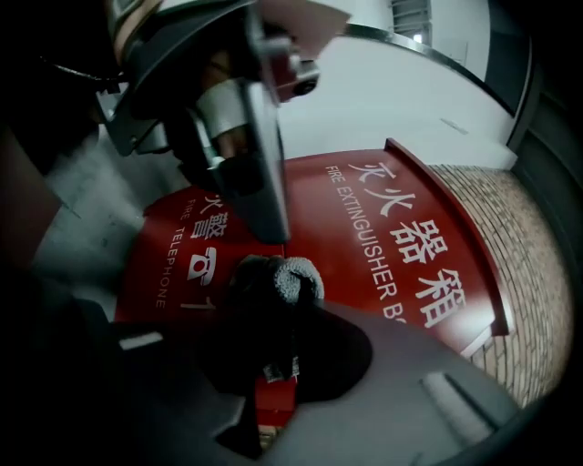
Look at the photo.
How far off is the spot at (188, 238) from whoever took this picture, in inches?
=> The spot at (188, 238) sits about 6.7 in away.
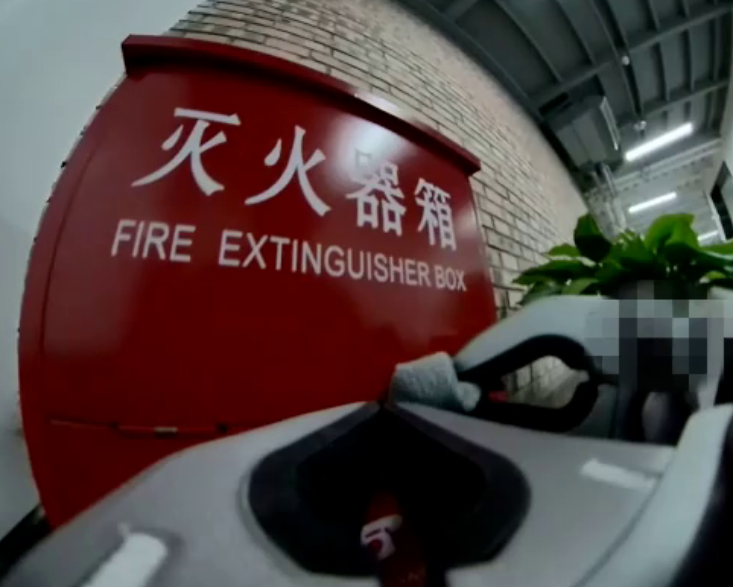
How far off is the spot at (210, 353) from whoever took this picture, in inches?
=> The spot at (210, 353) sits about 3.5 in away.
